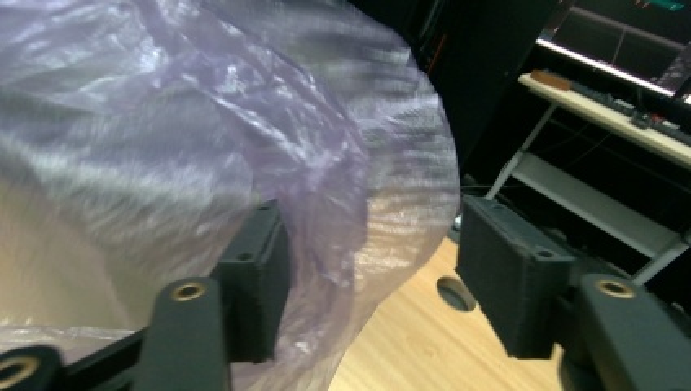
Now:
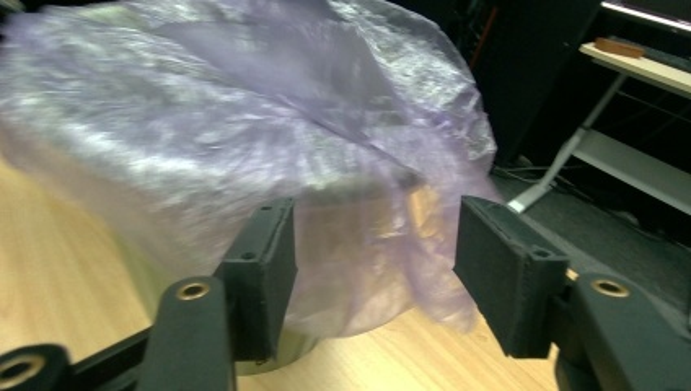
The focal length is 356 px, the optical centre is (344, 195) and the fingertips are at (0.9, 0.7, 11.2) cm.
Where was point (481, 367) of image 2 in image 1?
[427, 383]
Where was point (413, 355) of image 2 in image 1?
[361, 375]
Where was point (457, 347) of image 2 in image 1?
[405, 365]
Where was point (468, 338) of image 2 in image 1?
[415, 354]
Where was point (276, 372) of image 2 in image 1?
out of view
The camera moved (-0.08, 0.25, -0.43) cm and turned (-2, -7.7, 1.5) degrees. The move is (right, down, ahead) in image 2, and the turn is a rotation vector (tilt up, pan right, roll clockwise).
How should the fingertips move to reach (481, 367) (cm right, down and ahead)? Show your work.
In image 1: (427, 383)
Lens distortion: small
Without the rotation = (427, 383) rotated by (2, 7.7, -1.5) degrees = (482, 372)
Shift in y = 372 − 367 = 5 px, too small to triangulate
Depth by eye ≈ 30.3 cm
Right of the camera ≈ 11.8 cm
Down from the camera ≈ 14.8 cm
From the fingertips = (right, down, depth) − fingertips = (11.8, 14.8, 30.3) − (0.9, 0.7, 11.2) = (10.9, 14.1, 19.1) cm
Would the fingertips close on that exact spot? no
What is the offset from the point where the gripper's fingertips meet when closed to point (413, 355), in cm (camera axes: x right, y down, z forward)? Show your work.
In image 1: (361, 375)
Lens distortion: small
Without the rotation = (361, 375) rotated by (2, 7.7, -1.5) degrees = (413, 361)
Shift in y = 361 − 355 = 6 px, too small to triangulate
Depth by eye ≈ 29.8 cm
Right of the camera ≈ 5.8 cm
Down from the camera ≈ 13.6 cm
From the fingertips = (right, down, depth) − fingertips = (5.8, 13.6, 29.8) − (0.9, 0.7, 11.2) = (4.9, 12.9, 18.6) cm
Would the fingertips close on that exact spot? no
